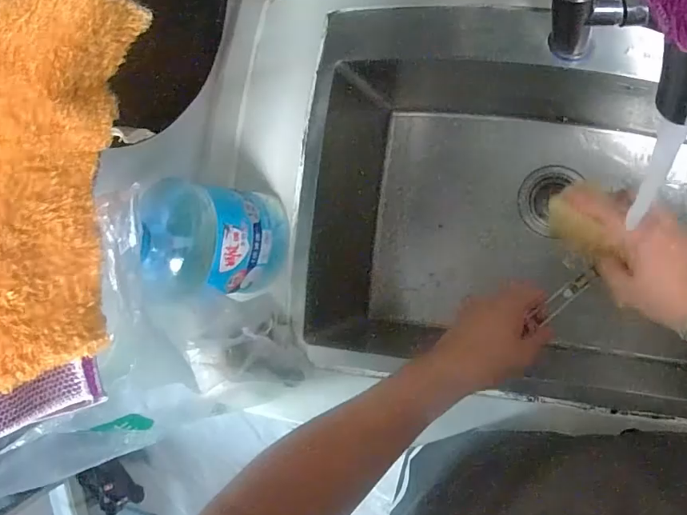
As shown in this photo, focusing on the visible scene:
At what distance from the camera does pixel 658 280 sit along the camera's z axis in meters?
0.335

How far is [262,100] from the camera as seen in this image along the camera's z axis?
2.062 ft

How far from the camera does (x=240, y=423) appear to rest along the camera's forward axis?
1.766 metres

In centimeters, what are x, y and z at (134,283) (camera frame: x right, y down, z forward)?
(-13.1, 0.9, 28.7)

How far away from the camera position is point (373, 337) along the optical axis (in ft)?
2.564

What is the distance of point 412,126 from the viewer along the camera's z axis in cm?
78.1

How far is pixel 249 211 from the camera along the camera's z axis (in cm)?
52.5

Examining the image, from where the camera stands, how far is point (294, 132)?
607 millimetres

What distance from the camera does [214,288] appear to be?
1.591 feet

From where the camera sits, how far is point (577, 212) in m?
0.392
